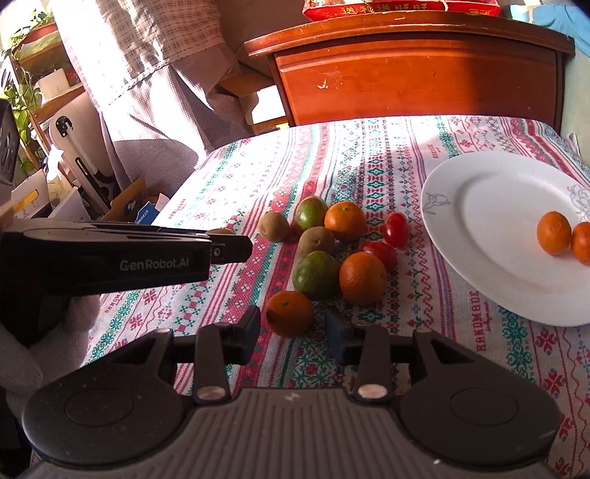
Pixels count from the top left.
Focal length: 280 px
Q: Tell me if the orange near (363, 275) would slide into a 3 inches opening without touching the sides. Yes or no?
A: yes
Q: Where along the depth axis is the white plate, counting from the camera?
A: 7.6 inches
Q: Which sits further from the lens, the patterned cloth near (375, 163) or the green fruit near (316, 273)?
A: the patterned cloth
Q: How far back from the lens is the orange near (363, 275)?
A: 6.3 inches
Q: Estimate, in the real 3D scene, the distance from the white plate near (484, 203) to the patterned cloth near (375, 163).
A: 4.8 inches
